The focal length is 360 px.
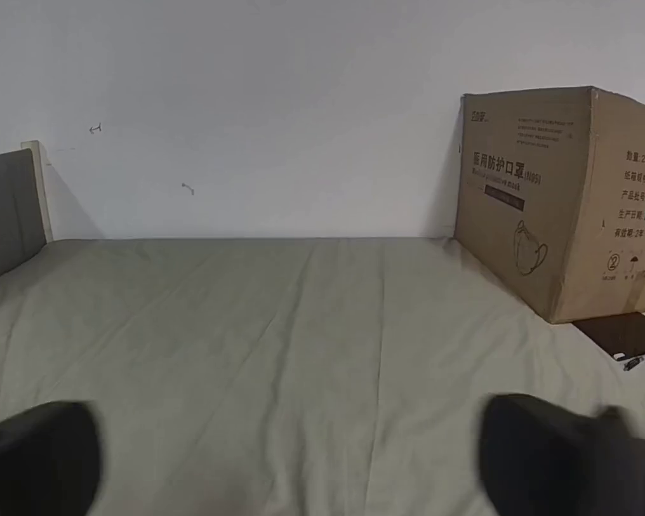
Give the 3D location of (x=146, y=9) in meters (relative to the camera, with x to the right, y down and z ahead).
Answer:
(-0.555, -0.808, 0.894)

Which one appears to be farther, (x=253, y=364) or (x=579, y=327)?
(x=579, y=327)

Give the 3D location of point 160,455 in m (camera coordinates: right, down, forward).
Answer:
(-0.192, 0.247, 0.372)

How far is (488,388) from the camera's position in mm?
514

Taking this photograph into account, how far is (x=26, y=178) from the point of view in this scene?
3.082ft

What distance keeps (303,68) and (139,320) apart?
34.15 inches

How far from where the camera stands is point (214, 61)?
99.1cm

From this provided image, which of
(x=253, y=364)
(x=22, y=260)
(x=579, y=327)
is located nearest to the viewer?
(x=253, y=364)

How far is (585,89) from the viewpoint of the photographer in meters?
0.539

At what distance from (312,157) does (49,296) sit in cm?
87.3

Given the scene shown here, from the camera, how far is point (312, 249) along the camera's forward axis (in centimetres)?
108.1

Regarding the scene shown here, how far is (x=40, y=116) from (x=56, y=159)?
17.9cm

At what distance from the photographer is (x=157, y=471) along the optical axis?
13.74 inches

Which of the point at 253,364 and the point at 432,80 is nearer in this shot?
the point at 253,364

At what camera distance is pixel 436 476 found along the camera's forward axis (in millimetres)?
370

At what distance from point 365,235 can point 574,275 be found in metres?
0.711

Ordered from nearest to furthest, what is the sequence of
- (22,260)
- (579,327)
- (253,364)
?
(253,364) → (579,327) → (22,260)

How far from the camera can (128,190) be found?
1.111 metres

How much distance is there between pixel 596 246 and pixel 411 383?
19.88 inches

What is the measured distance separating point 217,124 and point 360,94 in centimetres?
47.0

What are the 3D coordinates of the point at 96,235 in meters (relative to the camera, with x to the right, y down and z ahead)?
(-0.830, -0.074, 1.155)

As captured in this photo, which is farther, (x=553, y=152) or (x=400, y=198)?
(x=400, y=198)

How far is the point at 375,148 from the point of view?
3.736ft
